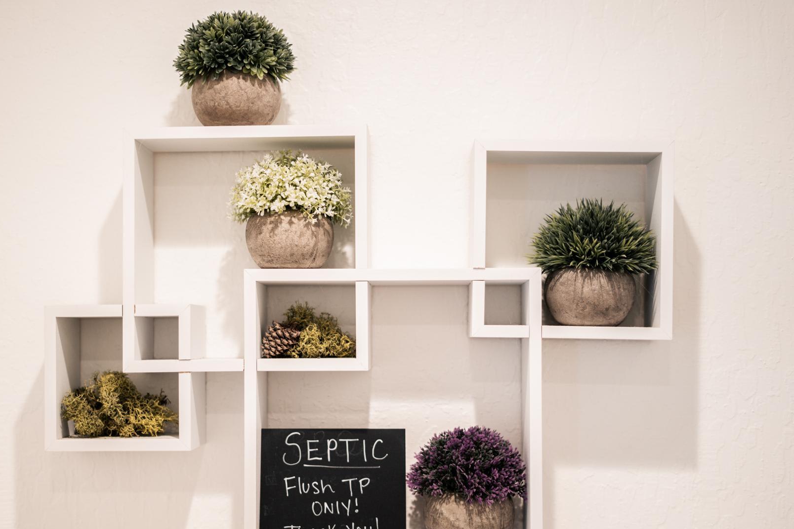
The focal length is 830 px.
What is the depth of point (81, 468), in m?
0.95
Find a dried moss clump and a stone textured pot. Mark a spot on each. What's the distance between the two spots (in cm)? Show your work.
Dried moss clump: pixel (116, 408), depth ≈ 88.7 cm
Stone textured pot: pixel (468, 523), depth ≈ 84.9 cm
Offset in the image plane ≈ 38.9 cm
Depth offset = 88.7 - 84.9 = 3.8 cm
Distance = sqrt(offset in the image plane^2 + depth offset^2) = sqrt(38.9^2 + 3.8^2) = 39.1 cm
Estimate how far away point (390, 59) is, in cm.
94.5
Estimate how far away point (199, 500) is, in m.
0.94
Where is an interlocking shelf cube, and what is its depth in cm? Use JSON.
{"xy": [364, 311], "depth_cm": 85.5}
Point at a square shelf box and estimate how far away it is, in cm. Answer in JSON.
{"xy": [386, 412], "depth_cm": 93.7}
